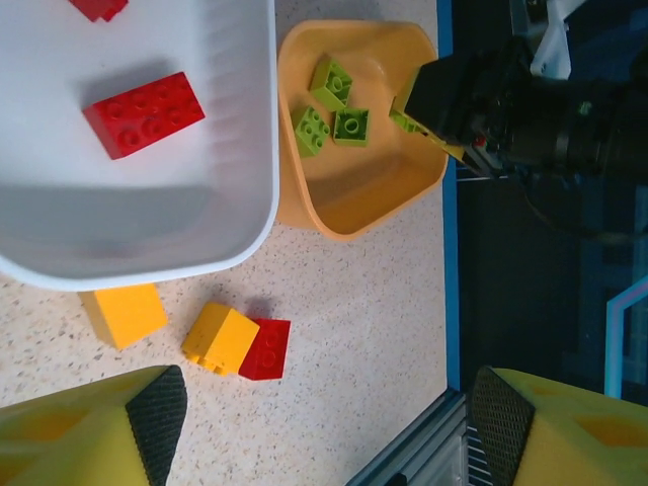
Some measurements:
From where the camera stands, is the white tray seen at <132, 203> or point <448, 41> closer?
The white tray seen at <132, 203>
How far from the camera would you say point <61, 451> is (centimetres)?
About 5.6 centimetres
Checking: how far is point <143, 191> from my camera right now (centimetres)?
About 25.4 centimetres
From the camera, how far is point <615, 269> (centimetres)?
About 51.5 centimetres
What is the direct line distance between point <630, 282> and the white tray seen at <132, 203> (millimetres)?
About 584 millimetres
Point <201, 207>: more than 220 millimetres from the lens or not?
Yep
